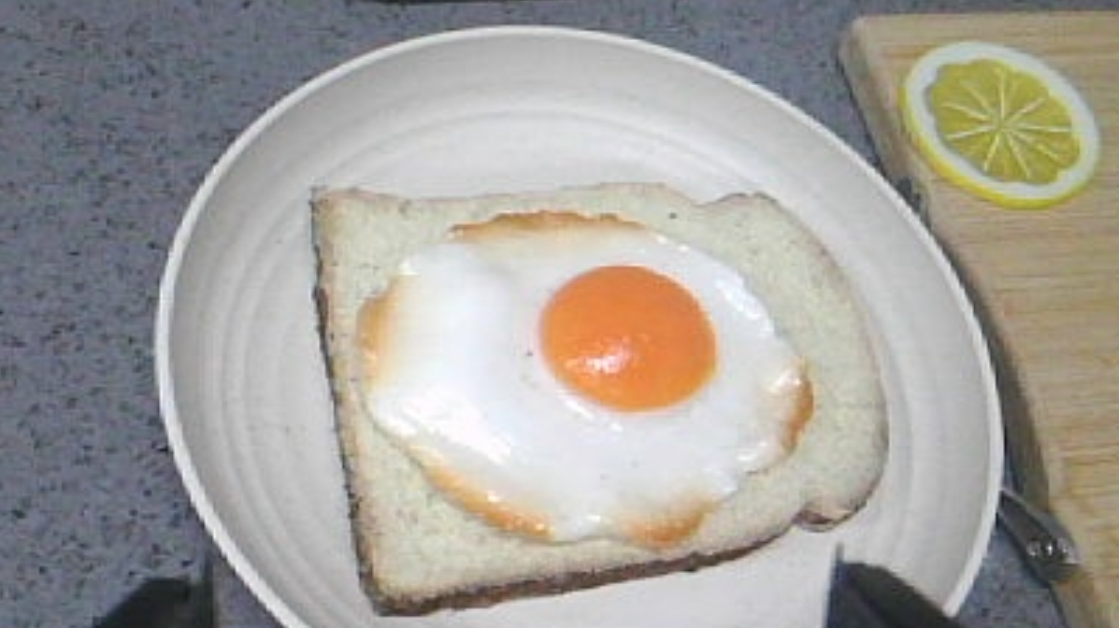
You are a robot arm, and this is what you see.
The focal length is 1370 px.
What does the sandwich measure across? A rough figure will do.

Approx. 13 centimeters.

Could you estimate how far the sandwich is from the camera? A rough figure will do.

Approx. 31 centimeters.

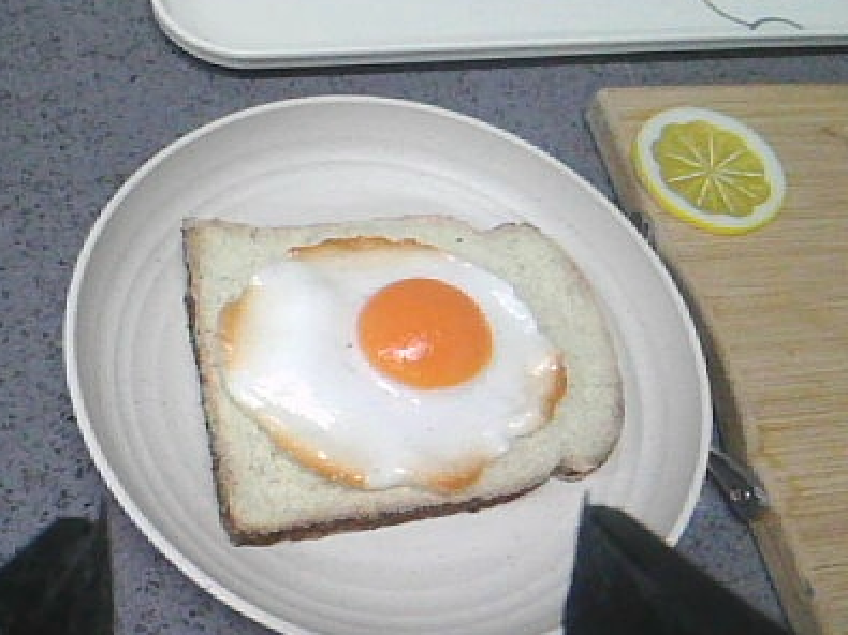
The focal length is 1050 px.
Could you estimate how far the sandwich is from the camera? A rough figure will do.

Approx. 31 centimeters.

